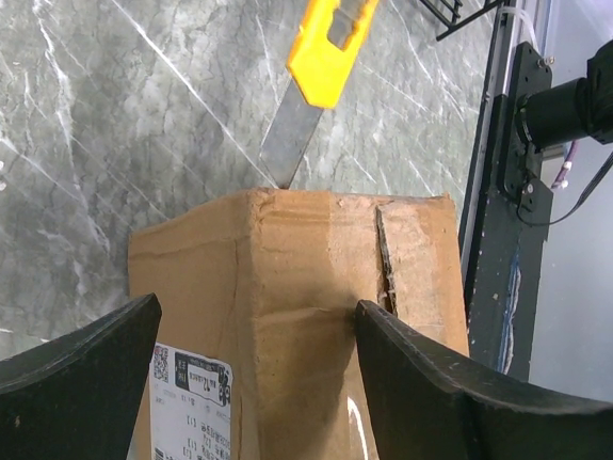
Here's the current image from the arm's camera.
**If this photo were flipped top-to-bottom, would the yellow utility knife near column 333, row 31 be to the left or right of the white label near column 191, row 383?
[A] right [B] left**
A

**Turning the picture 90 degrees clockwise into portrait, which half would hold the white label near column 191, row 383, the top or bottom?
[A] top [B] bottom**
A

